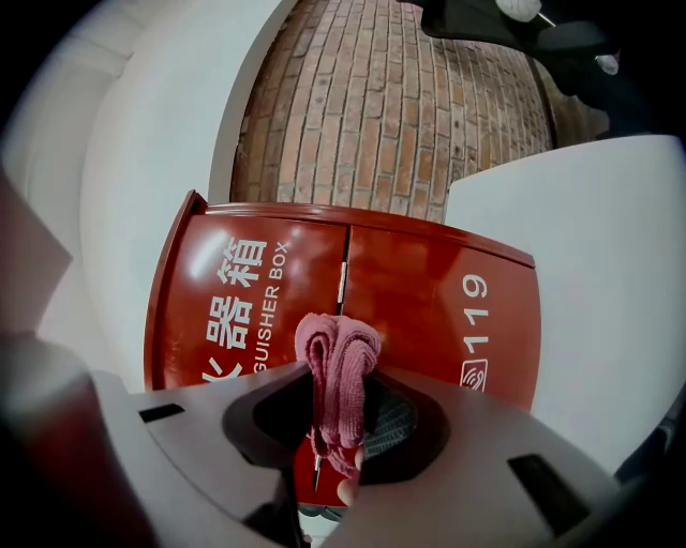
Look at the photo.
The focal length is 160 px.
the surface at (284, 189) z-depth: 45 cm.
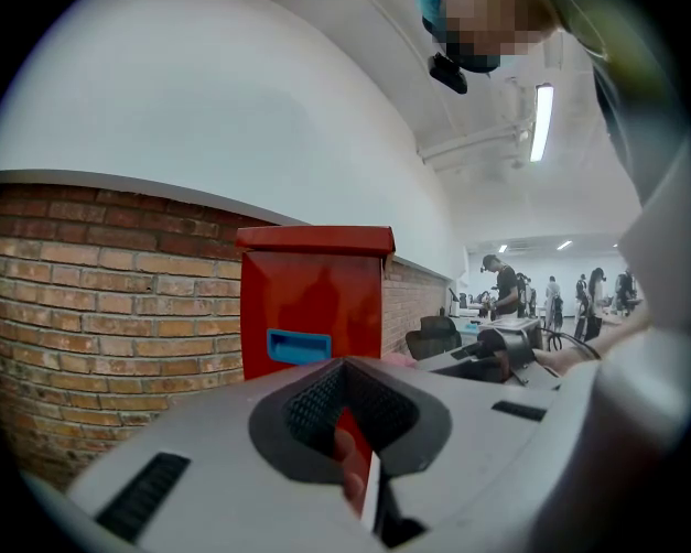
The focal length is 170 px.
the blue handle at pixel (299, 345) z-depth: 18 cm.
